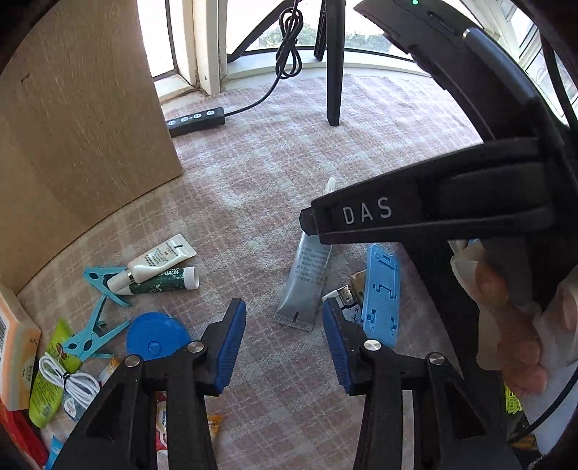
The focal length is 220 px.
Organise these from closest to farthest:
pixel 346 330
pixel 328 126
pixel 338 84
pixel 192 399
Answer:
1. pixel 192 399
2. pixel 346 330
3. pixel 338 84
4. pixel 328 126

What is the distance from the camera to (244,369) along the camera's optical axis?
5.31 inches

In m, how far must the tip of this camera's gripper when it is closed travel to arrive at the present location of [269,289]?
0.03

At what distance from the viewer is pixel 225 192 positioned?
17.6 cm

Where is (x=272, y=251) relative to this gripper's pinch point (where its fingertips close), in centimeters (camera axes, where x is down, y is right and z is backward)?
(-3.0, -0.9, -3.4)

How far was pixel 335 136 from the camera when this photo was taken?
0.707 feet

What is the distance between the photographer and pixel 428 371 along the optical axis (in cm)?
6.0

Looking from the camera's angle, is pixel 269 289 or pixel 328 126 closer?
pixel 269 289

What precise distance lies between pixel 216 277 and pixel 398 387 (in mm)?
133

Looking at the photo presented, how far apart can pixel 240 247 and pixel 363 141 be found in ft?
0.59

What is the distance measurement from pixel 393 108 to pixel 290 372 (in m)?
0.36

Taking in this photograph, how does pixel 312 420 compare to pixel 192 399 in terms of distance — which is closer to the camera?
pixel 192 399

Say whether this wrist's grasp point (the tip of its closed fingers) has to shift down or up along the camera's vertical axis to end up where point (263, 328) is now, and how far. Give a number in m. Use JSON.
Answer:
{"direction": "down", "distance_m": 0.023}

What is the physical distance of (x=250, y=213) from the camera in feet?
0.57

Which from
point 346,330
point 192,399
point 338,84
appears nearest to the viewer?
point 192,399

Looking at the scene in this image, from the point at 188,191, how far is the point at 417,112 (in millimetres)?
361

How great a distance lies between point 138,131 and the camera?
0.395 ft

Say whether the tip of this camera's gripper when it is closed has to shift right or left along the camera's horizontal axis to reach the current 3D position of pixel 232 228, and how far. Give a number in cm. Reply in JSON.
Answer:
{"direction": "left", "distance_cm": 4.0}

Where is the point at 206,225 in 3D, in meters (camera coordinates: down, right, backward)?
(-0.016, -0.062, -0.165)

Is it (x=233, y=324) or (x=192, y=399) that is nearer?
(x=192, y=399)

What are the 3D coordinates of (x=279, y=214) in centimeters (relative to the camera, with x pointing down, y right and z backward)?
(-2.4, -0.5, -17.5)

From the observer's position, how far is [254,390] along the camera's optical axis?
13.0 cm

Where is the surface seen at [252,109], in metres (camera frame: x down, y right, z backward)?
(-0.154, -0.037, -0.217)

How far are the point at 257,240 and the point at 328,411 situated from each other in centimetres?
14.3

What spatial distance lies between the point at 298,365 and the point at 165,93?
32.3 centimetres

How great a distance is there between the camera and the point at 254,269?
0.521 ft

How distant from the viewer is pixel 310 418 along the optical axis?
0.13 m
